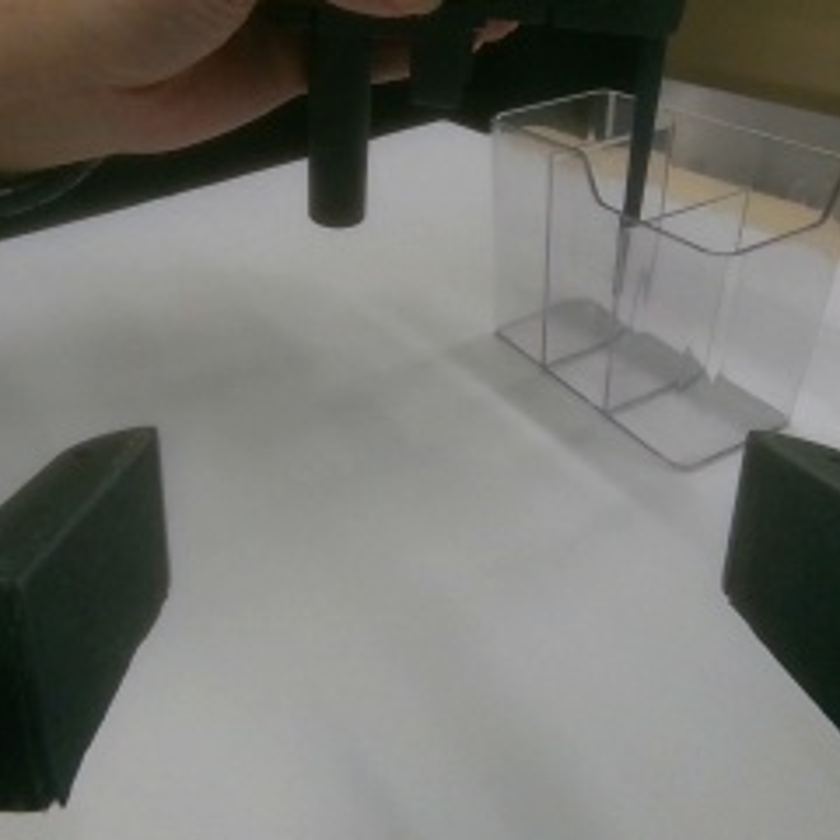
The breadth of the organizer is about 127 mm.
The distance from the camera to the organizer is 241 mm.
